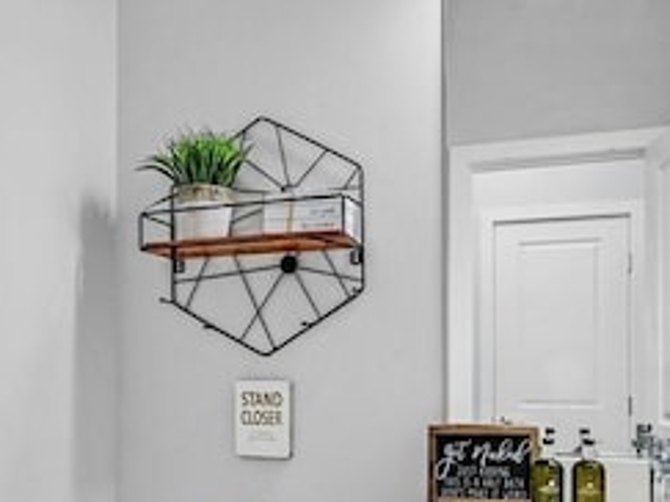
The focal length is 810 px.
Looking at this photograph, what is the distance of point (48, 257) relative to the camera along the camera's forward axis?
5.99ft

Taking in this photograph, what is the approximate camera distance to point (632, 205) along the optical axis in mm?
1634

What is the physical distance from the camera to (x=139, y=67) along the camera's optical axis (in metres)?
2.12

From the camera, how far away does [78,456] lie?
1.86 meters

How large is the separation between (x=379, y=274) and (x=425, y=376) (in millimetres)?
254

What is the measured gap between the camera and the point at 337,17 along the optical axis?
6.33ft

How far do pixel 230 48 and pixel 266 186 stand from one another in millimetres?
349

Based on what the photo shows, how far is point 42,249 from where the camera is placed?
5.94ft

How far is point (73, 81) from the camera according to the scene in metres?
1.96

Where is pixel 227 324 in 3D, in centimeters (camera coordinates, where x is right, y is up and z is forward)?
(-26, -18, 194)

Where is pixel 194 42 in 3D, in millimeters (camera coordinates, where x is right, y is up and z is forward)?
(-346, 498, 2069)

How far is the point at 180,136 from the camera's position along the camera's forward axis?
205 cm

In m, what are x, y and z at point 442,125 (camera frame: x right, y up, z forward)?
(0.23, 0.26, 1.80)

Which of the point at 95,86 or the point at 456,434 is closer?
the point at 456,434

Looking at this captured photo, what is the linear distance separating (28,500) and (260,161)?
94 cm

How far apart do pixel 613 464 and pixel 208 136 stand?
3.80 feet

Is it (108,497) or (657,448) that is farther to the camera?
(108,497)

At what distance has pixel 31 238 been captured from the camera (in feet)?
5.84

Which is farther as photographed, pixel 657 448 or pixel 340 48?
pixel 340 48

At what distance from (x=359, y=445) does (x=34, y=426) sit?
28.5 inches

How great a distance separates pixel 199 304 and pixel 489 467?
2.64 feet
